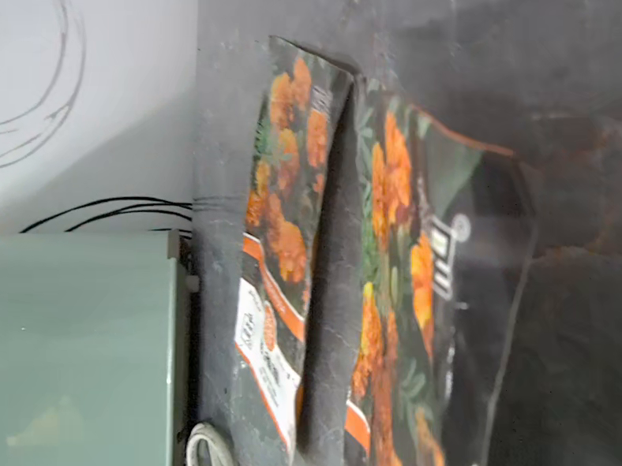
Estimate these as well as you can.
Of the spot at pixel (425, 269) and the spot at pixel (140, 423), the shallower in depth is the spot at pixel (425, 269).
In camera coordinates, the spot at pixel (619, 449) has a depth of 92 millimetres.
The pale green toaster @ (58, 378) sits 467 millimetres from the camera.
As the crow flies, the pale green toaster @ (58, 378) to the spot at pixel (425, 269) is 425 millimetres.
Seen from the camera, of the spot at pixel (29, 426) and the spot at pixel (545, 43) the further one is the spot at pixel (29, 426).
